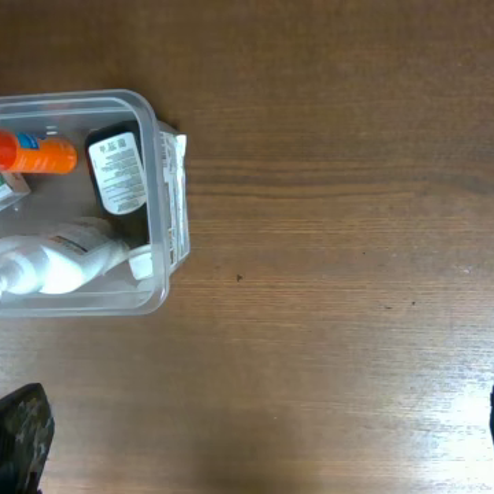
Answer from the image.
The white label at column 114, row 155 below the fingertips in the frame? No.
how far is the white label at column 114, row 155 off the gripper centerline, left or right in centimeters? About 10 cm to the left.
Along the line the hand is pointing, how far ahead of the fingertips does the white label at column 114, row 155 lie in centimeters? The white label at column 114, row 155 is 24 cm ahead.
